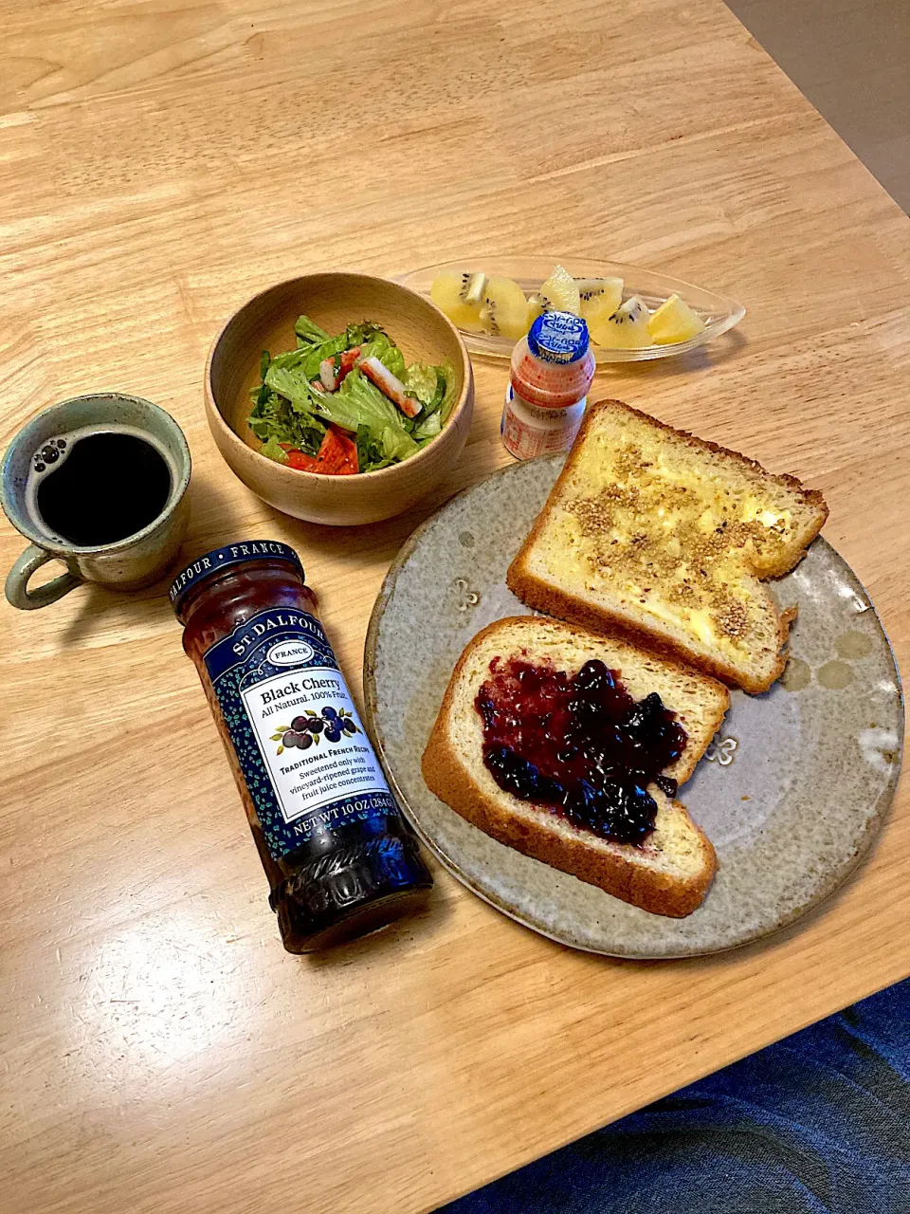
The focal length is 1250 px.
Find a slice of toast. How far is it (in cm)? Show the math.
Position in the image: (668, 544)
Opposite edges: (553, 490), (792, 615)
Span in pixels = √((792 − 553)² + (615 − 490)²) = 270 px
Real span ≈ 12.1 cm
Distance from the camera = focal length × real span ÷ span in pixels = 1250 × 12.1 ÷ 270 = 56.0 cm
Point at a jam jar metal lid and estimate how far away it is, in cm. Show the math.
Position in the image: (226, 562)
Opposite edges: (172, 584), (288, 545)
Span in pixels = √((288 − 172)² + (584 − 545)²) = 122 px
Real span ≈ 4.8 cm
Distance from the camera = focal length × real span ÷ span in pixels = 1250 × 4.8 ÷ 122 = 49.2 cm
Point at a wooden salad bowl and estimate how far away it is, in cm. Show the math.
Position in the image: (332, 317)
Opposite edges: (246, 303), (424, 494)
Span in pixels = √((424 − 246)² + (494 − 303)²) = 261 px
Real span ≈ 11.5 cm
Distance from the camera = focal length × real span ÷ span in pixels = 1250 × 11.5 ÷ 261 = 55.1 cm
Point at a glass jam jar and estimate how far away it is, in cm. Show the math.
Position in the image: (298, 748)
Opposite edges: (221, 547), (363, 930)
Span in pixels = √((363 − 221)² + (930 − 547)²) = 408 px
Real span ≈ 15.5 cm
Distance from the camera = focal length × real span ÷ span in pixels = 1250 × 15.5 ÷ 408 = 47.5 cm
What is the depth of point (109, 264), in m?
0.635
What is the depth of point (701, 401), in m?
0.626
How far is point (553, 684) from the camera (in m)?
0.520
